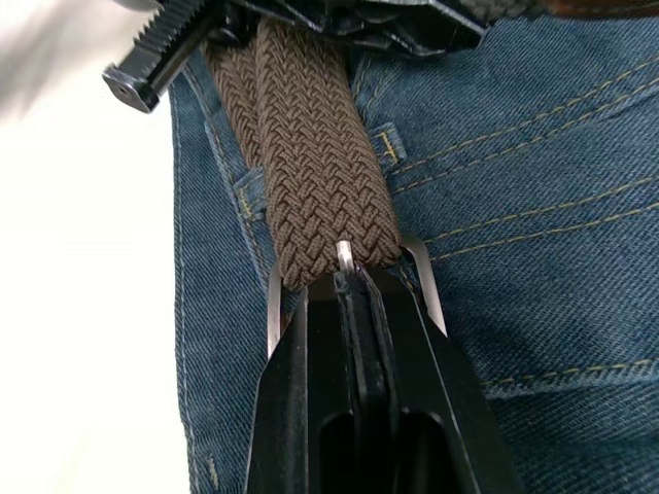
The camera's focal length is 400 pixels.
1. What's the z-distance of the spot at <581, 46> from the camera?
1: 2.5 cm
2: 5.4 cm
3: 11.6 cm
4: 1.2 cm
3
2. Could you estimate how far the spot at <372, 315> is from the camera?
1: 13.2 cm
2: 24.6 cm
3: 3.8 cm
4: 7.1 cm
4
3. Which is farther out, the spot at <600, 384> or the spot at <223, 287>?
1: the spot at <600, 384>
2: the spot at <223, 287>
2
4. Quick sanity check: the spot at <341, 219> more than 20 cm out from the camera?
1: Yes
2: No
2
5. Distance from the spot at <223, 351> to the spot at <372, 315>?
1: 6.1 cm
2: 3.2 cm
1
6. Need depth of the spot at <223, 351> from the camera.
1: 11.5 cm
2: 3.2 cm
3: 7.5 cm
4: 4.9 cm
1
